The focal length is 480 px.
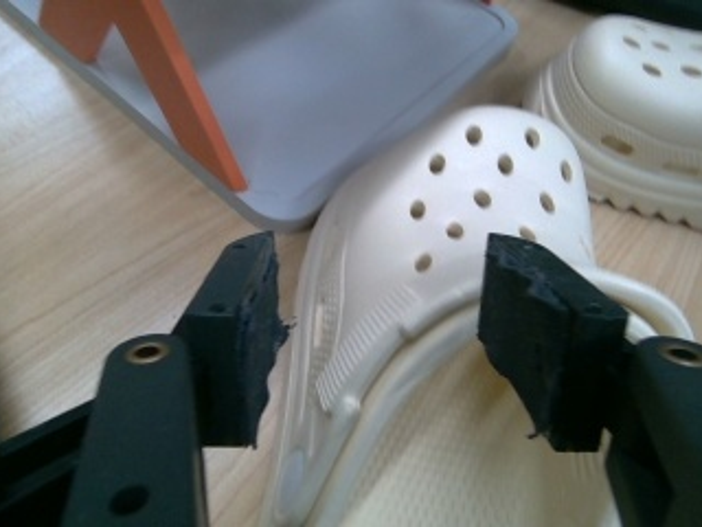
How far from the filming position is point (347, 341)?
0.129 m

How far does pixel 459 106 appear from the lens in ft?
0.946

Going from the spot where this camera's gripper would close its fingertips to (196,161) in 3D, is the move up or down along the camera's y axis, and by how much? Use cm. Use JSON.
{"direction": "up", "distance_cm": 4.9}

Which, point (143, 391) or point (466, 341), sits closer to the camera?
point (143, 391)

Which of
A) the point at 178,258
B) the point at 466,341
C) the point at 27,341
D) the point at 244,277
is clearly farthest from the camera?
the point at 178,258

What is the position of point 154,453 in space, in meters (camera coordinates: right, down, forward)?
(-0.022, 0.021, 0.052)

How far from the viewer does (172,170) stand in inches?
8.84

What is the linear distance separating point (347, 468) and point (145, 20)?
16.7cm

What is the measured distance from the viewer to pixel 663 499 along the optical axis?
62 millimetres

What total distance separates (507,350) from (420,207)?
0.274 feet

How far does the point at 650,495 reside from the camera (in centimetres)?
6.4

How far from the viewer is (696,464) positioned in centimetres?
5.2

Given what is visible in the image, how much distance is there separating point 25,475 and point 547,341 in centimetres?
8.0

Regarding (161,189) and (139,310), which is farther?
(161,189)

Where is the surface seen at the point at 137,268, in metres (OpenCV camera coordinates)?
(-0.090, 0.002, 0.197)

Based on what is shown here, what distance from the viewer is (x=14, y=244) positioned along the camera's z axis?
0.191 m

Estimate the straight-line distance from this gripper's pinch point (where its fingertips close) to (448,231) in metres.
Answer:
0.057

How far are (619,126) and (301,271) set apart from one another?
0.174 meters

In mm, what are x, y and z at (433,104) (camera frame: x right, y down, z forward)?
(46, -90, 272)

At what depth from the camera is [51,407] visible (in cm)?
16.6

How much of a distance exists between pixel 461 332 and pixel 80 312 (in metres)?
0.151

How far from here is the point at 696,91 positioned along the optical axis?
232 millimetres

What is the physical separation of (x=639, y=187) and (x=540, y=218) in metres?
0.130

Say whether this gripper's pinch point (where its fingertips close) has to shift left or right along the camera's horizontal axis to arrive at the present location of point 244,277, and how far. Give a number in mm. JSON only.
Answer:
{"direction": "left", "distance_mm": 25}

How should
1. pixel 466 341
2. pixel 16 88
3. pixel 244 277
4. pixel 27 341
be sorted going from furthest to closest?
pixel 16 88 > pixel 27 341 > pixel 466 341 > pixel 244 277

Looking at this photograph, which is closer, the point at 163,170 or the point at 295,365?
the point at 295,365

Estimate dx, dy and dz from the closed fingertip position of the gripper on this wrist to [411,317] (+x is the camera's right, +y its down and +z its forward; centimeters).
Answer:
(1.0, 1.2, 1.1)
